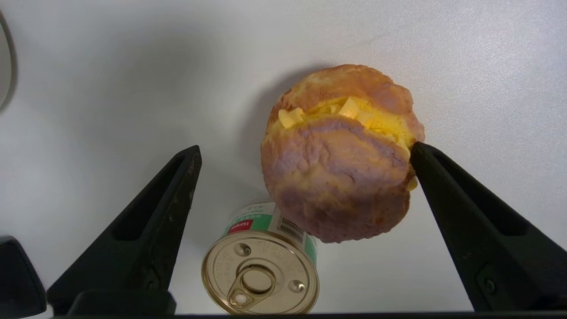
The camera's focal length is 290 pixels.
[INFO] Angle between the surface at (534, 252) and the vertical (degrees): 11 degrees
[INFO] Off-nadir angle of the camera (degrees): 23 degrees
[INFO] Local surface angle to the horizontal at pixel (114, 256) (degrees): 80 degrees
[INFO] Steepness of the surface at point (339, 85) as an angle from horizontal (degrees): 42 degrees
